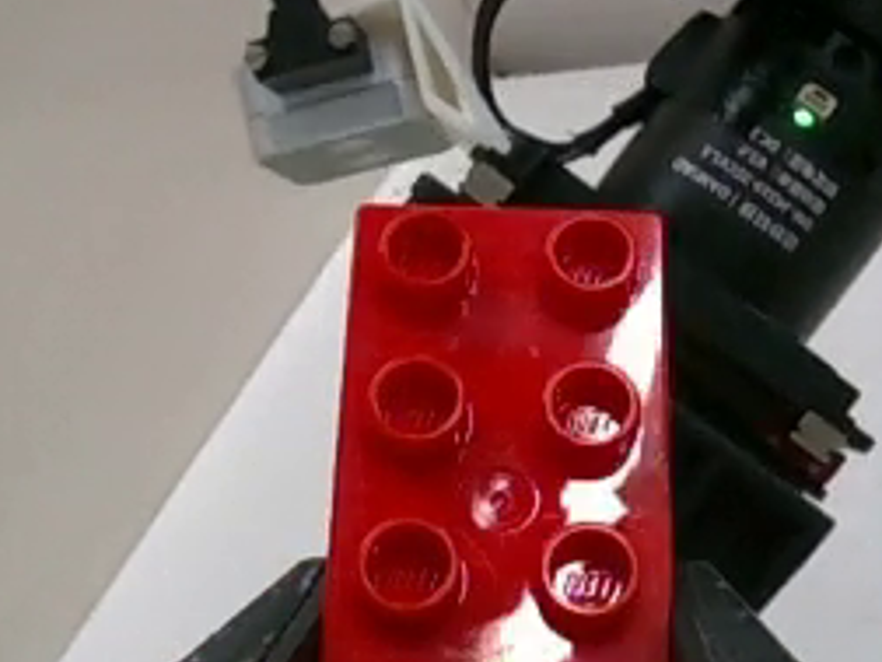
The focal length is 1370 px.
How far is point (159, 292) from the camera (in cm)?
76.1
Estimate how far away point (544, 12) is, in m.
0.949
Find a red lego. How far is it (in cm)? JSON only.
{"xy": [498, 576], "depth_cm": 12.4}
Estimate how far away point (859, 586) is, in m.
0.548
